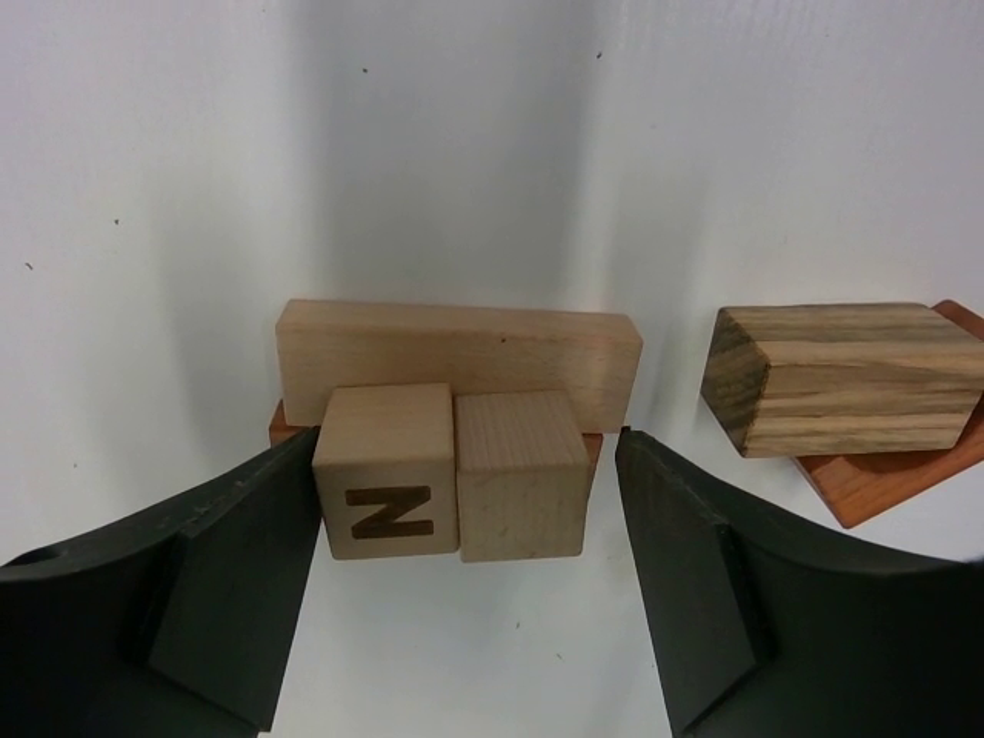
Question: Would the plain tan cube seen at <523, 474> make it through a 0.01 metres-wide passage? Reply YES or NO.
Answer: NO

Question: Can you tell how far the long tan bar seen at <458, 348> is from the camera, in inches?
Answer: ~5.8 inches

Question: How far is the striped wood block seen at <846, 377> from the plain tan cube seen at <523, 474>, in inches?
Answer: ~3.2 inches

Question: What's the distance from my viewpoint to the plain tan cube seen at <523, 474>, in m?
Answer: ~0.129 metres

